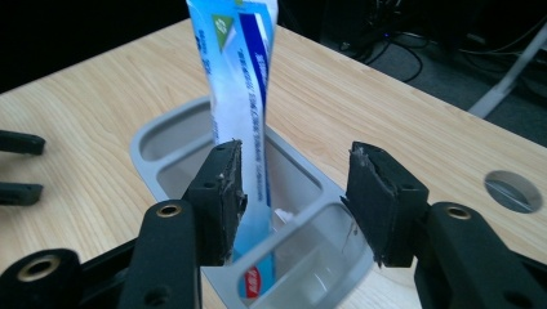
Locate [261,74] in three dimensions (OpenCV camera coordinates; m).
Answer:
(-0.006, -0.039, 0.137)

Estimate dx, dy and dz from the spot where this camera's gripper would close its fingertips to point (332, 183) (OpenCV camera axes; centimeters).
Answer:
(2.2, 0.9, 3.6)

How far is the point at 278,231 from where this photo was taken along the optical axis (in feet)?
0.432

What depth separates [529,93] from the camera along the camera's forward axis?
4.478 ft

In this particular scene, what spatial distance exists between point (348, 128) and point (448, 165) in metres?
0.111

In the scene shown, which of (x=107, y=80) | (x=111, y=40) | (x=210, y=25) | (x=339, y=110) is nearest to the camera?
(x=210, y=25)

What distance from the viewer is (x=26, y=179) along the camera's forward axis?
0.963ft

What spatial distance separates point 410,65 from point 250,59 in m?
1.659

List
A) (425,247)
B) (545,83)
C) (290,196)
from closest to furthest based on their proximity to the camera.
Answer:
(425,247) < (290,196) < (545,83)

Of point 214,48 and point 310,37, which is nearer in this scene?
point 214,48

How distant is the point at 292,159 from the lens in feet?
0.535

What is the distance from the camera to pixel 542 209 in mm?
261

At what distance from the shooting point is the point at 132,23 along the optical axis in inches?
23.82

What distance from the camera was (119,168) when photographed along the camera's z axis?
30.0cm

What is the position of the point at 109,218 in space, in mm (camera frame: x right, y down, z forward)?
(-155, 61, 264)

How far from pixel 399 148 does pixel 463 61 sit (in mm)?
1624

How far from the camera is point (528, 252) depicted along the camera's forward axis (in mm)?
235

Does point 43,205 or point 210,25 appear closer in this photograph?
point 210,25

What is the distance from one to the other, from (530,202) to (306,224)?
0.271 metres

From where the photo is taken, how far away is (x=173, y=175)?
16.6 cm

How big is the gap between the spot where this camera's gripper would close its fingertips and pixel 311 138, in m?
0.214

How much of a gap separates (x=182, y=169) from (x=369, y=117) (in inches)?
9.83

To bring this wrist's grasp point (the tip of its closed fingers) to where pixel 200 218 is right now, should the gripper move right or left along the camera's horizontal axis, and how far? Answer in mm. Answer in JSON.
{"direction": "left", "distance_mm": 28}

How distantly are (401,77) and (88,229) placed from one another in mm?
1548

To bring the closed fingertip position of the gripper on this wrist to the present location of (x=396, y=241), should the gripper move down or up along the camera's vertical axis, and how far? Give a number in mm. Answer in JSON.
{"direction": "down", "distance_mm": 17}

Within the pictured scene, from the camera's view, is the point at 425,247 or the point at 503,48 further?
the point at 503,48

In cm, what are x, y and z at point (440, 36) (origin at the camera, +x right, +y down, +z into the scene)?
(84.0, -59.0, 139.4)
